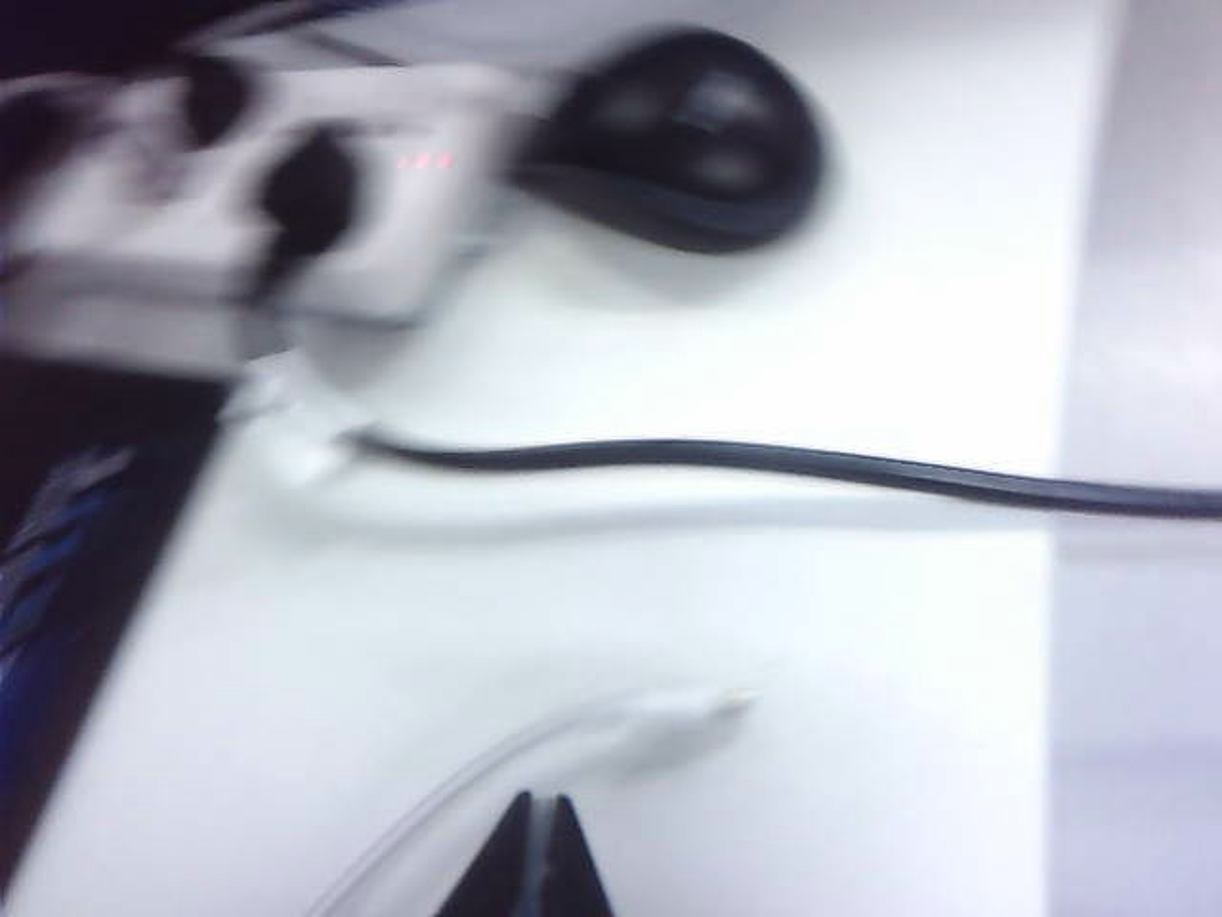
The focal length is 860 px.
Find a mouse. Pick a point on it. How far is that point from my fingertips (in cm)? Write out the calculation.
Where the fingertips would meet: pixel (542, 808), depth ≈ 9.5 cm
Mouse: pixel (684, 144), depth ≈ 23.2 cm
Ahead = object depth - fingertip depth = 23.2 - 9.5 = 13.7 cm
Right of the fingertips ≈ 2.4 cm
Down from the fingertips ≈ -12.3 cm
Total distance = √(ahead² + right² + down²) = √(13.7² + 2.4² + (-12.3)²) = 18.6 cm
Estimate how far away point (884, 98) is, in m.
0.26
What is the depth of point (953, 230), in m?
0.23
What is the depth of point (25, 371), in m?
0.32
